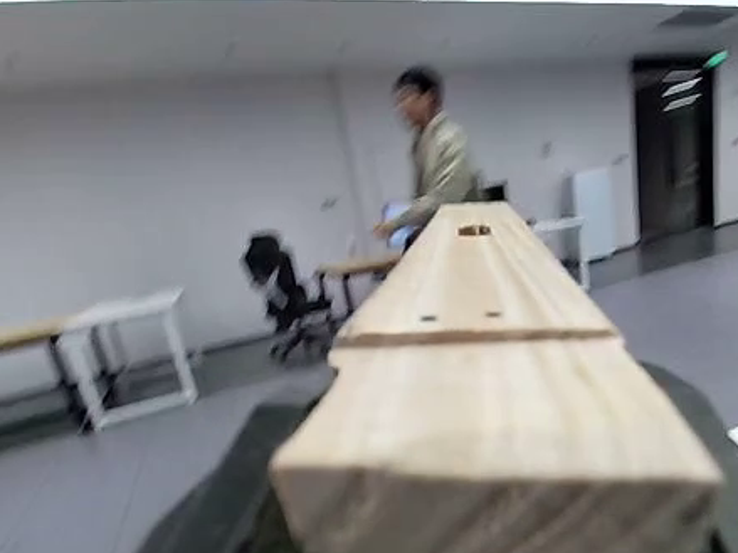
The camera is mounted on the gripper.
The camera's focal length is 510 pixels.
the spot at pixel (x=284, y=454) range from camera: 6 centimeters.
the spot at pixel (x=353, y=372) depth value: 8 centimeters.
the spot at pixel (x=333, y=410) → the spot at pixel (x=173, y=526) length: 2 centimeters.
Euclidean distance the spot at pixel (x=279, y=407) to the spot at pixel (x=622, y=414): 5 centimeters.
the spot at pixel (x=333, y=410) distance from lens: 7 centimeters.
